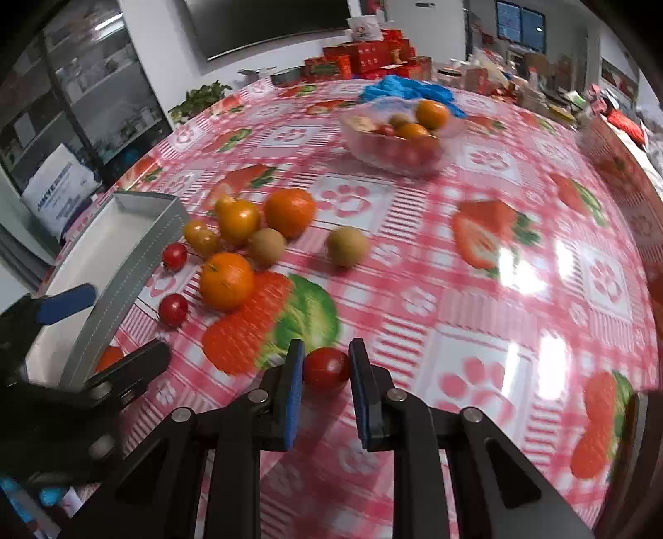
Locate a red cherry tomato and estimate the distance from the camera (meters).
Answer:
(325, 370), 0.106 meters

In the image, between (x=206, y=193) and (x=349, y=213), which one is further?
(x=206, y=193)

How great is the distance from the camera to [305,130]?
0.307 metres

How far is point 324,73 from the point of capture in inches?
57.20

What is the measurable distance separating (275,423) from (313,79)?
87.70 inches

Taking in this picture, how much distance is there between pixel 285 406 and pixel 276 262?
12.1 centimetres

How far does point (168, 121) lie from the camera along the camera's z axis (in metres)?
1.034

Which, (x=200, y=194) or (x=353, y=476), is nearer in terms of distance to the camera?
(x=353, y=476)

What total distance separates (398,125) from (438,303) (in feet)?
0.646

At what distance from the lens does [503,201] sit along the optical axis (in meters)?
0.177

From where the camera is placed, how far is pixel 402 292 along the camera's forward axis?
0.150 meters

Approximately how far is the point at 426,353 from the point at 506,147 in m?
0.289

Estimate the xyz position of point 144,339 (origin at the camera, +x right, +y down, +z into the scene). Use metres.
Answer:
(-0.145, 0.045, 0.164)

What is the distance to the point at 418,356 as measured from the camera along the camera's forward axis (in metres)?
0.127

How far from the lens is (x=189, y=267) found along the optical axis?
197mm

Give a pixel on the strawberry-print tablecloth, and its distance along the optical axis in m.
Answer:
(476, 270), 0.148 m

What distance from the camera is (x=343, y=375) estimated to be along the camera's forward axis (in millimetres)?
108

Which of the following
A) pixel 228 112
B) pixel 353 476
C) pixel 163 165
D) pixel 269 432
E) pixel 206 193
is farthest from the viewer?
pixel 228 112

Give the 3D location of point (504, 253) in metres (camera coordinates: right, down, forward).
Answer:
(0.129, -0.021, 0.150)
